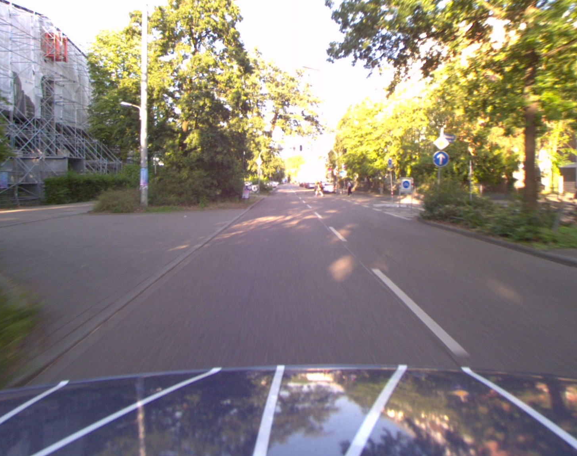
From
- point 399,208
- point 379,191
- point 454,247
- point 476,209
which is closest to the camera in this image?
point 454,247

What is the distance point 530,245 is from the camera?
8.15 m

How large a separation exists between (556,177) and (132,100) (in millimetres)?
34866

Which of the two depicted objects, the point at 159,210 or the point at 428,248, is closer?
the point at 428,248

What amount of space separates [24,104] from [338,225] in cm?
2837

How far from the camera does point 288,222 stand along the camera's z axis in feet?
47.6

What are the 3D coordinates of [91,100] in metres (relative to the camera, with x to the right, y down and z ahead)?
(-22.99, -14.87, 40.22)

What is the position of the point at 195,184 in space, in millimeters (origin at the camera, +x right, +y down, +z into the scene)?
(-5028, -2414, 19273)

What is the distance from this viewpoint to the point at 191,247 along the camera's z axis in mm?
9105

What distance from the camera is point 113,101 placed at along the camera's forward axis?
3483 centimetres

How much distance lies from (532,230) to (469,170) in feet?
74.6

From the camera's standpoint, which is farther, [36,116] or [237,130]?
[36,116]

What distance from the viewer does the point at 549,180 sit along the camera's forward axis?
32489 millimetres

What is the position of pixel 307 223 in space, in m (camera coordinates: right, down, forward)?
(0.76, -0.21, 14.03)

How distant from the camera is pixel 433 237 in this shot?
10.5m

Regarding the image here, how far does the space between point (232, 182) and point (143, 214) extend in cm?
709

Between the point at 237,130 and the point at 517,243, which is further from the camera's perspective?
the point at 237,130

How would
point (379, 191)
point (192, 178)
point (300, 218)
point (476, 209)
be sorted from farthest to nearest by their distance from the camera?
point (379, 191) > point (192, 178) > point (300, 218) > point (476, 209)

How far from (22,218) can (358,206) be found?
1780 cm

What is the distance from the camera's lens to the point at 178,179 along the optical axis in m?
19.4

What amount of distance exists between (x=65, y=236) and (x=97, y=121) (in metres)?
28.4

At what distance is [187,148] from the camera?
66.7 ft

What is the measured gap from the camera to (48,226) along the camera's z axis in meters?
12.3
